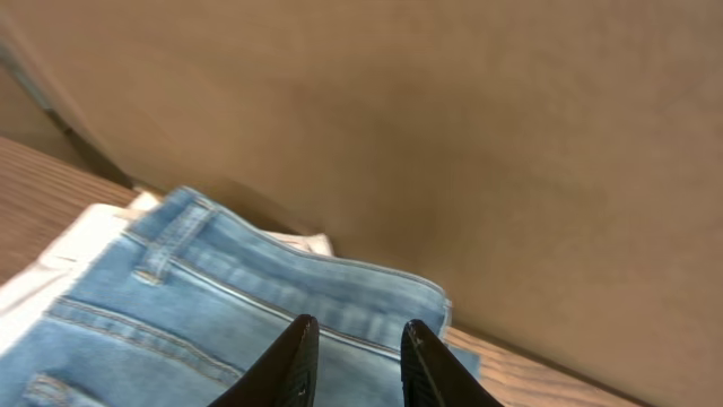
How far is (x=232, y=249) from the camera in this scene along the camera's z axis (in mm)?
196

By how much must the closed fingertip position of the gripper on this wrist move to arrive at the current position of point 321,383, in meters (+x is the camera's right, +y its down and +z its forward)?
(-0.018, 0.047, 0.069)

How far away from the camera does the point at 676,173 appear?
0.12 meters

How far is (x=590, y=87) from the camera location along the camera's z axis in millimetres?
111

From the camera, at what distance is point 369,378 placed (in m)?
0.16

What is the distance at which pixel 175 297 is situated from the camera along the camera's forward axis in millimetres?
184

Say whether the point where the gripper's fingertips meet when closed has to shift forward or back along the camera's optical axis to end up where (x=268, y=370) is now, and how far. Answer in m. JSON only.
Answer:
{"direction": "back", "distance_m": 0.031}

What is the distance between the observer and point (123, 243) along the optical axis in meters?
0.19

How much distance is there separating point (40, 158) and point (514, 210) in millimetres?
411

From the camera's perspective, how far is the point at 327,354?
6.70 inches

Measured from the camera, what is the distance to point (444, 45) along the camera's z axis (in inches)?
4.75

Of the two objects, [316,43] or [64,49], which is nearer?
[316,43]

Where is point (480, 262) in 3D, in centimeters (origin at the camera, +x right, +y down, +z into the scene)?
(6.6, 3.3, 20.5)

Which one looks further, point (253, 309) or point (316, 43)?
point (253, 309)

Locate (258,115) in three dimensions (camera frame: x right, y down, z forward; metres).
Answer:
(-0.055, -0.046, 0.192)

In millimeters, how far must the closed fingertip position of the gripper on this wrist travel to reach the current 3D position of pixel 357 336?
83

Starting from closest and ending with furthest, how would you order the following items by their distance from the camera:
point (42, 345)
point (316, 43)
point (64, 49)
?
point (316, 43) → point (42, 345) → point (64, 49)

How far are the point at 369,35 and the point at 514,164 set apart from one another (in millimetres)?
74

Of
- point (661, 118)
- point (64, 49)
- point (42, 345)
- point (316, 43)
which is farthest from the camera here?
point (64, 49)

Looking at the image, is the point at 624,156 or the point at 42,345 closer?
the point at 624,156

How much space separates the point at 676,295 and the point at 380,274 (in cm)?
13.4

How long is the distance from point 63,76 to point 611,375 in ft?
1.40

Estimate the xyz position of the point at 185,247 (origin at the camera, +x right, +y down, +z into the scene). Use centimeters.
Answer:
(-9.4, 2.2, 19.3)

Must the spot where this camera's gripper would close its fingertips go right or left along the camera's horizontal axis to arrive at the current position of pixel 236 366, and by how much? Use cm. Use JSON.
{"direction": "left", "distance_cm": 5.9}

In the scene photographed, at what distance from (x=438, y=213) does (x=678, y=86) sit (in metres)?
0.11

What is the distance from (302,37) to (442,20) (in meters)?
0.06

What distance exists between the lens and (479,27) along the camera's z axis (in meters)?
0.11
